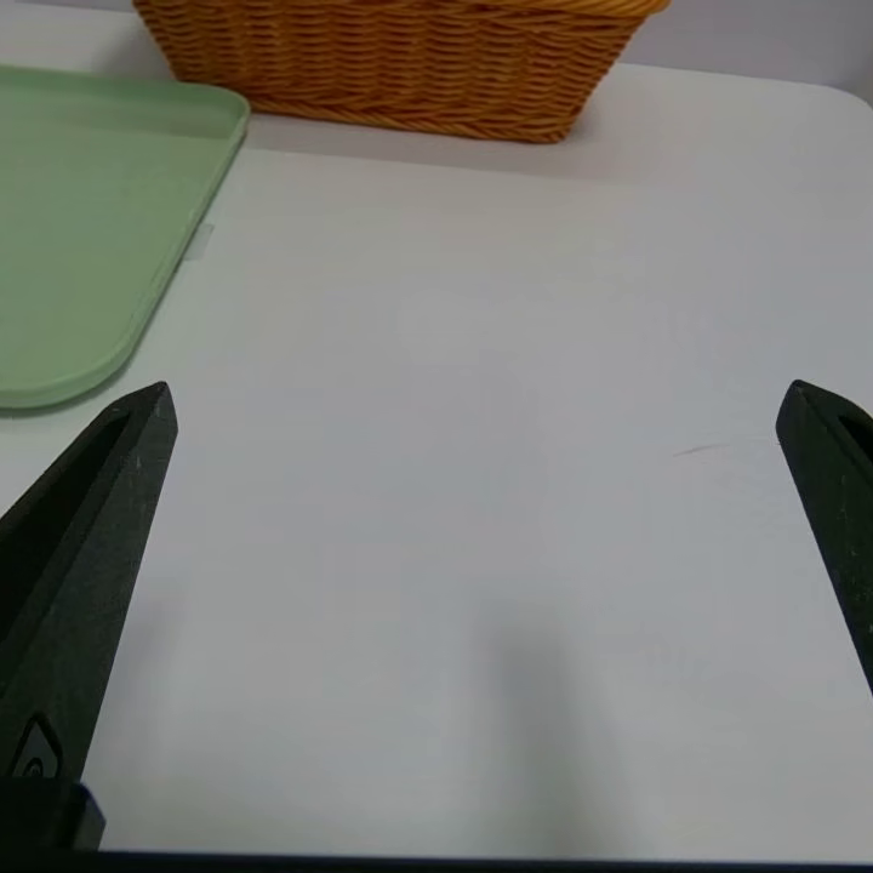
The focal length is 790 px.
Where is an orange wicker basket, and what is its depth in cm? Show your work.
Position in the image: (462, 68)
Opposite edges: (172, 71), (606, 71)
Size in the image = 606 - 172 = 434 px
True size ≈ 23.8 cm
Depth = focal length · true size / size in the image = 790 · 23.8 / 434 = 43.3 cm
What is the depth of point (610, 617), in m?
0.209
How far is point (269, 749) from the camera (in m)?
0.174
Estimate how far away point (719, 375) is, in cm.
29.9
